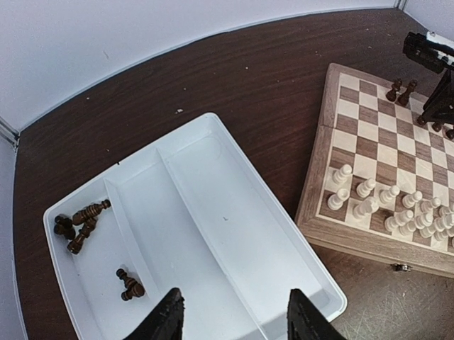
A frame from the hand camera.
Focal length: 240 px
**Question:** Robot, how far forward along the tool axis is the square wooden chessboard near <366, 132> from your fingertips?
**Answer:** Approx. 8.5 inches.

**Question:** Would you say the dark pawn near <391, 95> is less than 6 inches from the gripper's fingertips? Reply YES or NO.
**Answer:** NO.

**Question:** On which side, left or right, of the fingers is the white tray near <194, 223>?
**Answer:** Left.

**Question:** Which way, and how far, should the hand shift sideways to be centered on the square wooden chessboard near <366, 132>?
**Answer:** 6.8 inches right.

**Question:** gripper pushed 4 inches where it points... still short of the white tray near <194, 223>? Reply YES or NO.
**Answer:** YES.

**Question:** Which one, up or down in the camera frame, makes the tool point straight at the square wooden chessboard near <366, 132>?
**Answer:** Up.

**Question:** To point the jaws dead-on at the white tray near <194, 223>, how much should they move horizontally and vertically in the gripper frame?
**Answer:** 1.9 inches left, then 2.9 inches down.

